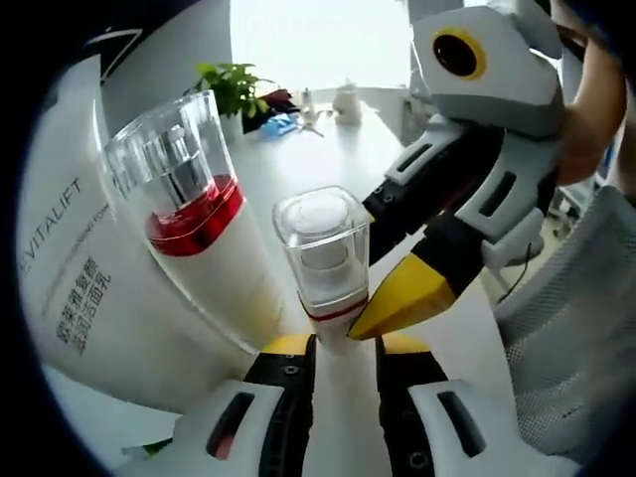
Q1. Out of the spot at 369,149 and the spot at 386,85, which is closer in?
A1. The spot at 369,149.

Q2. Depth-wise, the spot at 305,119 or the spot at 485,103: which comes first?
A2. The spot at 485,103.

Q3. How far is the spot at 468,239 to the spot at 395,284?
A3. About 3.4 centimetres.

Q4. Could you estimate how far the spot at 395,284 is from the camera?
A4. About 8.1 centimetres.

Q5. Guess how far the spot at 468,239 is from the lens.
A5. About 7.0 centimetres.

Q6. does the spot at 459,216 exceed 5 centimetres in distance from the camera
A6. Yes.

